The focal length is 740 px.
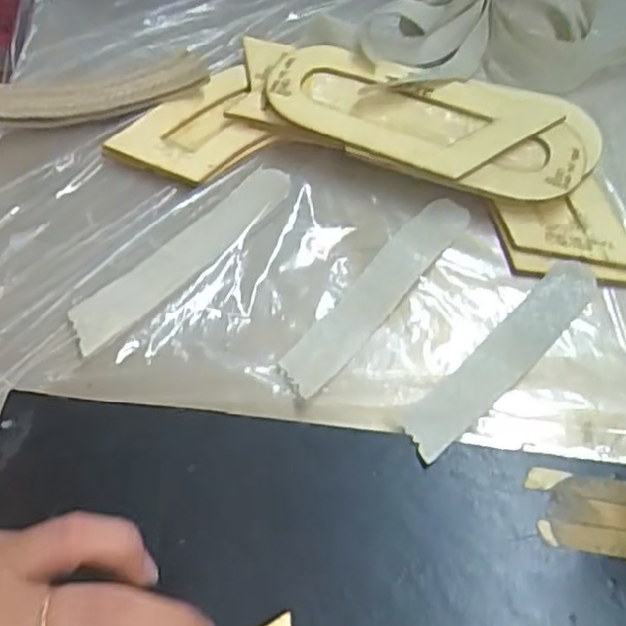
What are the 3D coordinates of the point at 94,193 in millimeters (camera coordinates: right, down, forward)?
(-122, -67, 410)

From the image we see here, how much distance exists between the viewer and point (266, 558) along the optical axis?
0.940ft

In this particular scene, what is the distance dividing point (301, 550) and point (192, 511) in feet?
0.151

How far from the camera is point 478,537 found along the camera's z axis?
11.64 inches

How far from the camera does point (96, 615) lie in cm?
21.1

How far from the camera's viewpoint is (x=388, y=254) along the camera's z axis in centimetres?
38.8

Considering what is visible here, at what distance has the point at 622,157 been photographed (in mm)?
439

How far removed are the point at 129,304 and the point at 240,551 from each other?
141 mm

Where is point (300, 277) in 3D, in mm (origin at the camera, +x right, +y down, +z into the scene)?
(-7, -18, 381)

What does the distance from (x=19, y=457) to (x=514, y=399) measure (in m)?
0.220

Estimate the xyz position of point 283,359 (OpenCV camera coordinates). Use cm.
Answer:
(-1.4, 2.2, 35.6)

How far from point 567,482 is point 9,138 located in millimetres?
356

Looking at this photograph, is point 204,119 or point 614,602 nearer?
point 614,602

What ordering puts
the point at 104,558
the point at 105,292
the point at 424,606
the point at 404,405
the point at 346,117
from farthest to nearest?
the point at 346,117 > the point at 105,292 > the point at 404,405 > the point at 424,606 > the point at 104,558

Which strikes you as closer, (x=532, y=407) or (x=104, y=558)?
(x=104, y=558)

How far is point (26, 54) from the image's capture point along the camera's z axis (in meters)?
0.472

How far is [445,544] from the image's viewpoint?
294 millimetres

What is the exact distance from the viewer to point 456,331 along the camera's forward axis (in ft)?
1.207

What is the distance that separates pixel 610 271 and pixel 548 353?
0.205 ft

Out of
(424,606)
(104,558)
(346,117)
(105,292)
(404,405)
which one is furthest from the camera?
(346,117)

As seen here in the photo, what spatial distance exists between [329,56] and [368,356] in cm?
18.7

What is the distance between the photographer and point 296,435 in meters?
0.314

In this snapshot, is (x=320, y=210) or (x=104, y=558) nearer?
(x=104, y=558)
